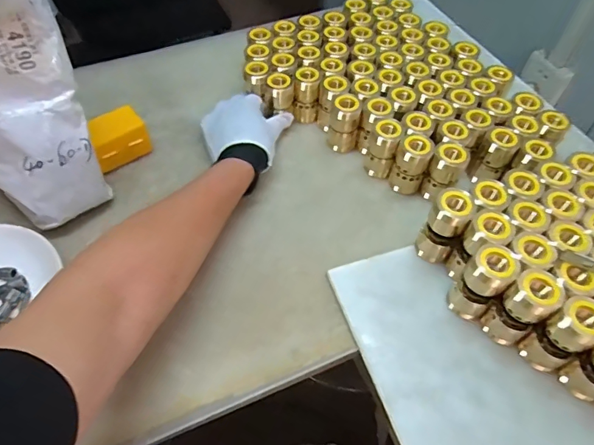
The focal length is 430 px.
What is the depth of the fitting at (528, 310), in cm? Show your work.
Edges: (492, 339), (555, 277)
Physical size ≈ 8.7 cm
Apparent size = √((555 - 492)² + (339 - 277)²) = 88 px
Distance from the camera = focal length × physical size / apparent size = 430 × 8.7 / 88 = 42.5 cm
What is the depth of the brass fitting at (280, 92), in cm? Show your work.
Edges: (277, 72), (277, 112)
Physical size ≈ 5.6 cm
Apparent size = 112 - 72 = 40 px
Distance from the camera = focal length × physical size / apparent size = 430 × 5.6 / 40 = 60.2 cm
